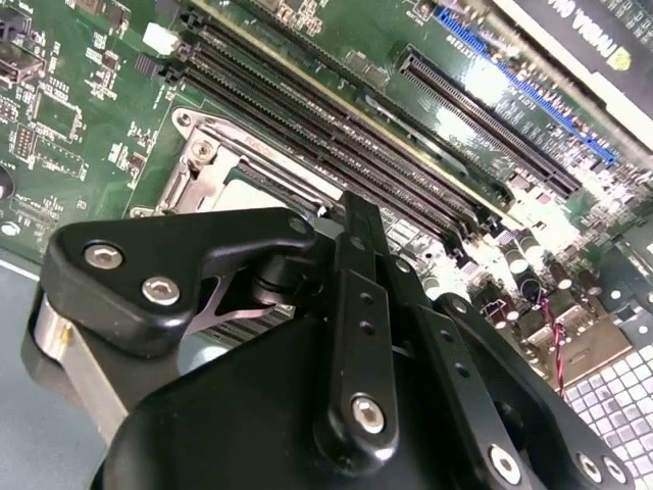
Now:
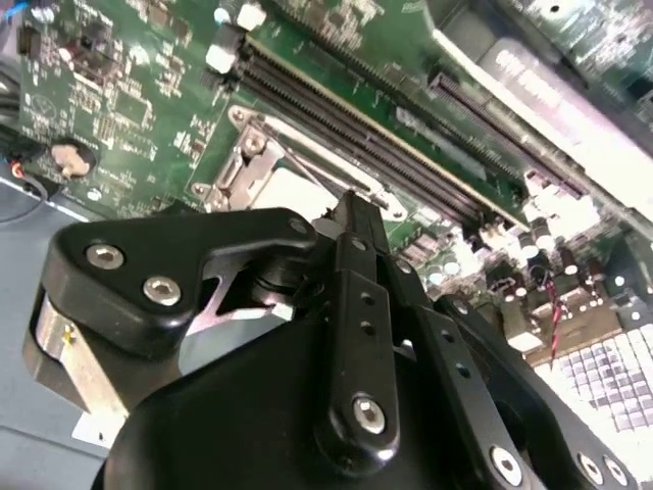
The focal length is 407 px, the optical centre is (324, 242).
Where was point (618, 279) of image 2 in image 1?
[614, 292]
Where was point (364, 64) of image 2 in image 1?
[326, 52]
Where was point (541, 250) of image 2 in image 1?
[528, 266]
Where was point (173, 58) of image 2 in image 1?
[107, 52]
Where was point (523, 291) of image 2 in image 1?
[516, 314]
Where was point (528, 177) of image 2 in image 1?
[509, 179]
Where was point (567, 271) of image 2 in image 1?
[561, 285]
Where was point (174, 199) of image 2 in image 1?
hidden
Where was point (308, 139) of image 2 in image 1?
[265, 144]
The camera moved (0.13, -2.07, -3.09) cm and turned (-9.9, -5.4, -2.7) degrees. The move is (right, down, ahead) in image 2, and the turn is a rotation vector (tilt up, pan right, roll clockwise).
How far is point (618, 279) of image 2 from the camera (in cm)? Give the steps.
In image 1: (614, 292)
Lens distortion: small
With the camera's turn undone = (614, 292) rotated by (9.9, 5.4, 2.7) degrees = (672, 238)
Disparity in x = 672 - 618 = 54 px
Pixels from centre = 672 - 324 = 348 px
Depth = (focal length * move right - pixels from centre * move ahead) / disparity = (407 * 0.13 - 348 * (-3.09)) / 54 = (52.91 - (-1075.32)) / 54 = 1128.23 / 54 = 20.9 cm
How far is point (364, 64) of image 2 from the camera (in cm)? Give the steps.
In image 1: (326, 52)
Lens distortion: small
With the camera's turn undone = (326, 52) rotated by (9.9, 5.4, 2.7) degrees = (379, -43)
Disparity in y = -43 - 64 = -107 px
Pixels from centre = -43 - 242 = -285 px
Depth = (focal length * move down - pixels from centre * move ahead) / disparity = (407 * (-2.07) - (-285) * (-3.09)) / (-107) = (-842.49 - 880.65) / (-107) = -1723.14 / (-107) = 16.1 cm
